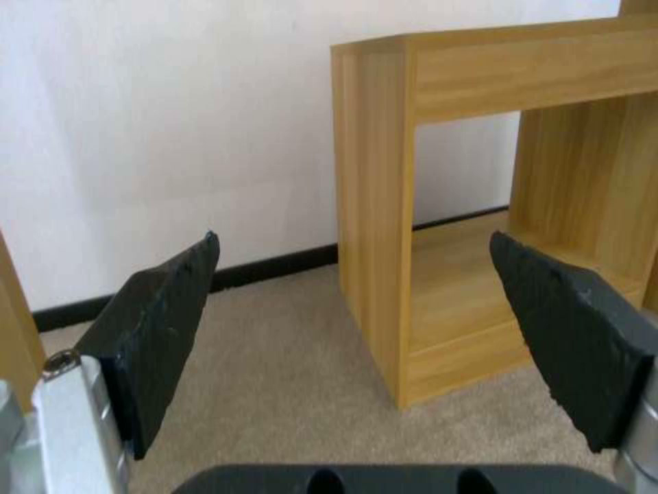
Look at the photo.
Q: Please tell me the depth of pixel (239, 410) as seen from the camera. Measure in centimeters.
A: Approximately 62.5 cm
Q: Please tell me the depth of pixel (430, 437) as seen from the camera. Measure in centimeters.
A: Approximately 55.6 cm
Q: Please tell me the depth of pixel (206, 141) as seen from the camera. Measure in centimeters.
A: Approximately 84.0 cm
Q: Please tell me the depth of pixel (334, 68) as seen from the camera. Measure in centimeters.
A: Approximately 73.4 cm
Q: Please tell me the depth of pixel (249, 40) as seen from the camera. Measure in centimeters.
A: Approximately 80.1 cm
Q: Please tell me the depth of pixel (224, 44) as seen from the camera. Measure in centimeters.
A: Approximately 79.0 cm
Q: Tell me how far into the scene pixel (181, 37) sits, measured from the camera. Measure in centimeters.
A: Approximately 76.2 cm
